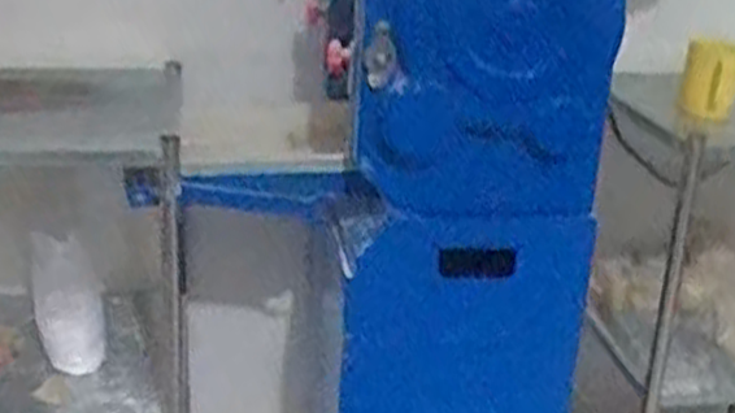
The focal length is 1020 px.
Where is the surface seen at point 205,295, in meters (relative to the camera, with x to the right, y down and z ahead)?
(-0.261, 0.144, 1.656)

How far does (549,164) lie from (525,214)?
7.6 cm

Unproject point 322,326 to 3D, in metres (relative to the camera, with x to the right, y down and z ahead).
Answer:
(-0.080, 0.215, 1.829)

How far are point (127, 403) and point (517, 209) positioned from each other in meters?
0.56

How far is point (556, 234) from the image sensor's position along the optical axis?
1302 millimetres

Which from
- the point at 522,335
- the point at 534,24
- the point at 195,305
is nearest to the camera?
the point at 534,24

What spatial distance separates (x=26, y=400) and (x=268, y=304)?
19.66 inches

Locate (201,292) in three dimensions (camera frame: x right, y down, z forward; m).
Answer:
(-0.266, 0.139, 1.649)

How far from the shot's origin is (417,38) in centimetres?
119.5

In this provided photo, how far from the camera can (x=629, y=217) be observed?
1714 millimetres

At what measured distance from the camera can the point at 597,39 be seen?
1.20 metres

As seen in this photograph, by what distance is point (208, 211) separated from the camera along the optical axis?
1.42m

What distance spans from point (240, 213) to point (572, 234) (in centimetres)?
47.2

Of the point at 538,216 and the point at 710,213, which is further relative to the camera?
the point at 710,213

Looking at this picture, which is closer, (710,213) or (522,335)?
(522,335)

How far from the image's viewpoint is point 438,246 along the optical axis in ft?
4.30

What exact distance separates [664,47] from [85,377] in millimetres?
1013

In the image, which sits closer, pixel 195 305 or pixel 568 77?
pixel 568 77

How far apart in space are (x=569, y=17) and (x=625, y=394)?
0.84 meters

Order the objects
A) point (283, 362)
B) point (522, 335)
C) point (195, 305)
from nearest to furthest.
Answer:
point (522, 335)
point (195, 305)
point (283, 362)

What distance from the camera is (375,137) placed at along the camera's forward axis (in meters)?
1.25

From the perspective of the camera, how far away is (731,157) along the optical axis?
178.2cm

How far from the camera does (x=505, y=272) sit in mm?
1312
